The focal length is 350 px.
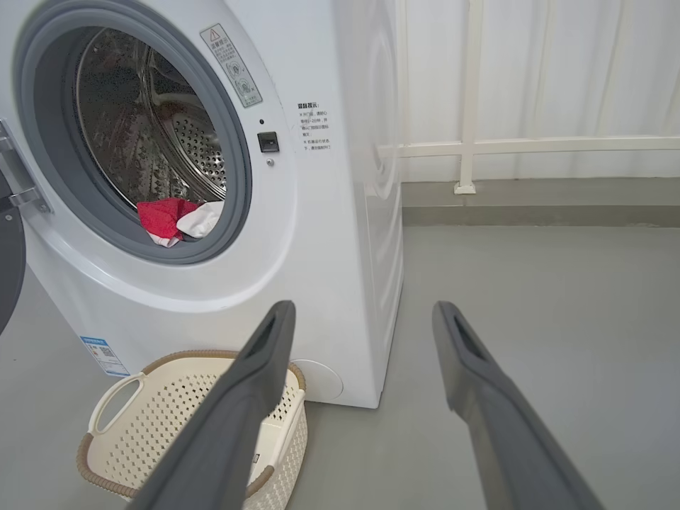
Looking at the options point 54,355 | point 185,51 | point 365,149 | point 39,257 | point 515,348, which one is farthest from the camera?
point 54,355

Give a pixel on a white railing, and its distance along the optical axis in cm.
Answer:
[572,144], 104.1 cm

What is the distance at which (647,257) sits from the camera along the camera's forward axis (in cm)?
84.6

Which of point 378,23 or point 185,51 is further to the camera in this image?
point 378,23

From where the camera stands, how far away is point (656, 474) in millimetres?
440

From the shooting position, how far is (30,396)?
0.752 metres

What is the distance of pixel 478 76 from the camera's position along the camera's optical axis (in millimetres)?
1011

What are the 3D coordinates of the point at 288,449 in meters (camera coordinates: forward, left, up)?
(0.433, 0.064, -0.243)

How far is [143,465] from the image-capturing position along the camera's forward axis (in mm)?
534

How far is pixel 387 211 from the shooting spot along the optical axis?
0.591 meters

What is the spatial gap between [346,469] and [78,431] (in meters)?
0.517

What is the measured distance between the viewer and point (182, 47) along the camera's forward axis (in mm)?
358

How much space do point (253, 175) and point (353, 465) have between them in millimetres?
442

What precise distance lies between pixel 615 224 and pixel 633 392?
0.651 metres

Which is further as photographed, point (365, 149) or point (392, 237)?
point (392, 237)

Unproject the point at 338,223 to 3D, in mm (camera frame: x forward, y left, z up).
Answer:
(402, 1, 36)

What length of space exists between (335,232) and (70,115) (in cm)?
42.8

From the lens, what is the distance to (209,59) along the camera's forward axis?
36.0 cm
